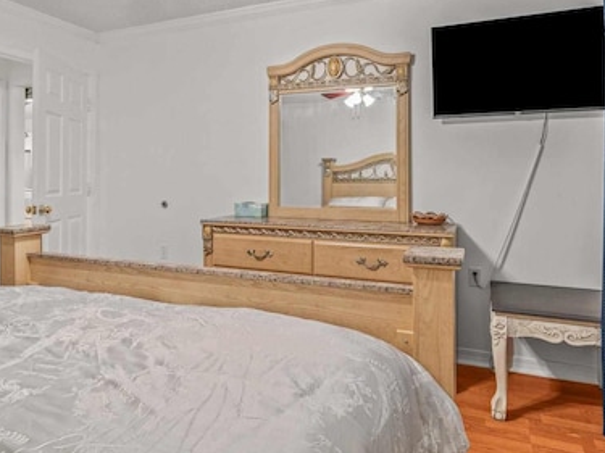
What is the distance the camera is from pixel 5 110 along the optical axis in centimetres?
461

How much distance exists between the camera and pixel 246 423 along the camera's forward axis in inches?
34.3

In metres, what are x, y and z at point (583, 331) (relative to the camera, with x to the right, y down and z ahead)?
(1.34, 0.49, 2.16)

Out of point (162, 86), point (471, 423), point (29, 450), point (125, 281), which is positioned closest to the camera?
point (29, 450)

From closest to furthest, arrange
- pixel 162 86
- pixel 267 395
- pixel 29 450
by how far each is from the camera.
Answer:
pixel 29 450
pixel 267 395
pixel 162 86

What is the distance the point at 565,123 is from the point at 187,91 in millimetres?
2848

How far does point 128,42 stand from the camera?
13.0 feet

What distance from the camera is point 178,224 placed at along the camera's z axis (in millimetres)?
3930

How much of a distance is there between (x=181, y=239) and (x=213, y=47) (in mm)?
1630

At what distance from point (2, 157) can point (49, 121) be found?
145cm

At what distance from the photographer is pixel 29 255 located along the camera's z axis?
2.12 metres

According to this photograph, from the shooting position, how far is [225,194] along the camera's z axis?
3.70 meters

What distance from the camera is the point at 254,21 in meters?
3.42

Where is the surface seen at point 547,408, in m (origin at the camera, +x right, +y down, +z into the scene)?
(1.29, 0.94, 2.44)

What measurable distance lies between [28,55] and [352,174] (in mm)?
2716

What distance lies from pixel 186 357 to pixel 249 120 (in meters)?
2.64

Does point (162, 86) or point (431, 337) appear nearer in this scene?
point (431, 337)

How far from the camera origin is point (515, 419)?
2.34 meters

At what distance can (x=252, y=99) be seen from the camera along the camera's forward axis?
3503 mm

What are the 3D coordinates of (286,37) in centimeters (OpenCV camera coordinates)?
(-12, -145, 333)

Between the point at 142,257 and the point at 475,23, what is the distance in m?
3.26

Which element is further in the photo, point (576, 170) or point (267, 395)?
point (576, 170)

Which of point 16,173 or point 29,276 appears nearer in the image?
point 29,276
